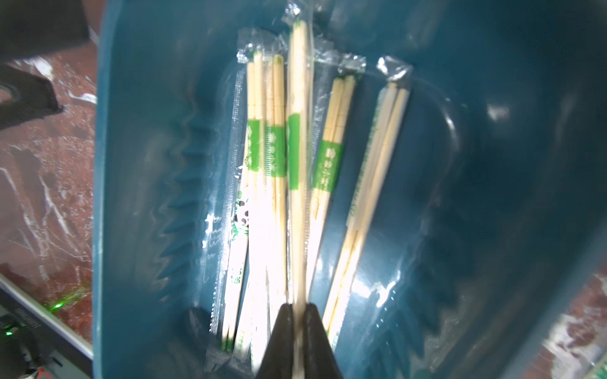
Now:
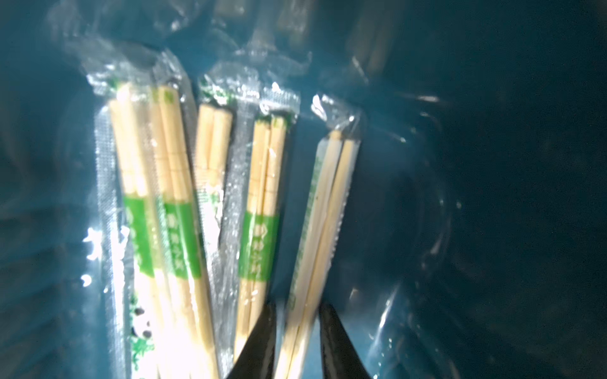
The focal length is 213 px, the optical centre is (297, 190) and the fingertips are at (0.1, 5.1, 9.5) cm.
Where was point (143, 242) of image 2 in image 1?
[254, 149]
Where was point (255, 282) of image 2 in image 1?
[323, 191]
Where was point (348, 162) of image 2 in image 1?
[401, 103]
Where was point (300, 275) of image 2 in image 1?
[361, 189]
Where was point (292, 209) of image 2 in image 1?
[353, 143]
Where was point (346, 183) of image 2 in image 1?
[399, 119]
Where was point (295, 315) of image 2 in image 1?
[355, 222]
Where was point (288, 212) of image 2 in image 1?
[349, 146]
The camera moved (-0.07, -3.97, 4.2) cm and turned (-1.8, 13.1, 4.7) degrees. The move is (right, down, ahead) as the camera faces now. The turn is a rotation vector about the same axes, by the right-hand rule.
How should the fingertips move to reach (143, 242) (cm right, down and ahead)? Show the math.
Same point in image 1: (254, 149)
Lens distortion: small, but non-square pixels can throw off triangulation
Estimated depth: about 7.8 cm
Right of the camera = (x - centre x) * depth / focal length = (143 - 297) * 7.8 / 213 = -5.6 cm
Down from the camera = (y - centre y) * depth / focal length = (242 - 190) * 7.8 / 213 = 1.9 cm
Offset = (right, down, depth) - fingertips = (-5.6, 1.9, 7.8) - (0.1, 5.1, 9.5) = (-5.7, -3.2, -1.7) cm
Between the fingers? no
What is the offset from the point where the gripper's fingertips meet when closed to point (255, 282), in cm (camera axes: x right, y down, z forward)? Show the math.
Same point in image 1: (323, 191)
Lens distortion: small
Corrected for the turn = (323, 191) rotated by (1.8, -13.1, -4.7) degrees = (274, 184)
Parallax in y = 184 - 282 = -98 px
Pixels from centre = 184 - 190 = -6 px
Depth = (focal length * move down - pixels from centre * move ahead) / parallax = (213 * (-3.97) - (-6) * 4.2) / (-98) = (-845.61 - (-25.2)) / (-98) = -820.41 / (-98) = 8.4 cm
Right of the camera: about -1.7 cm
Down from the camera: about 3.4 cm
Offset = (right, down, depth) - fingertips = (-1.7, 3.4, 8.4) - (0.1, 5.1, 9.5) = (-1.8, -1.7, -1.1) cm
Between the fingers? no
